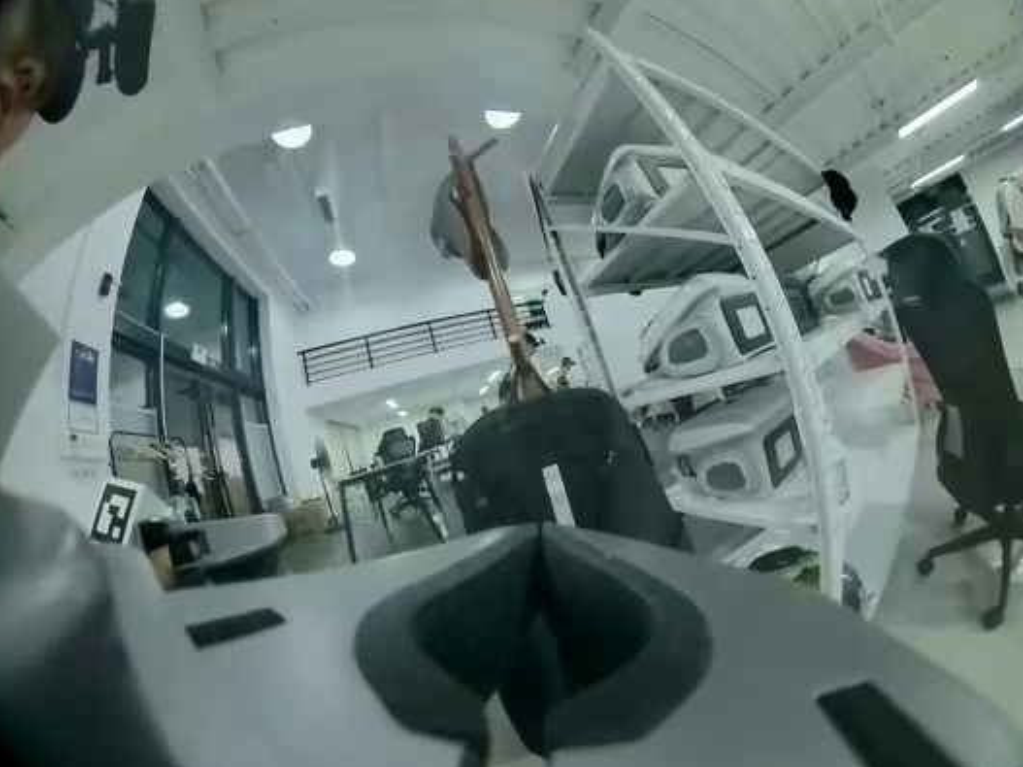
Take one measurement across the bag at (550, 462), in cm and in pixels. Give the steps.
True span ≈ 25.6 cm
Opposite edges: (452, 455), (654, 470)
Span in pixels = sqrt((654 - 452)^2 + (470 - 455)^2) = 203 px
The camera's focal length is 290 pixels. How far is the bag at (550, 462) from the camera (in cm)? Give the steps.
Depth = focal length * true span / span in pixels = 290 * 25.6 / 203 = 36.6 cm
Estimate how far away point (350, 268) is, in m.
5.245
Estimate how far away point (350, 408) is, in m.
5.353
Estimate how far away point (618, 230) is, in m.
0.693
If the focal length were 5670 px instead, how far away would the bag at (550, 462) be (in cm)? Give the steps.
Depth = focal length * true span / span in pixels = 5670 * 25.6 / 203 = 715.0 cm
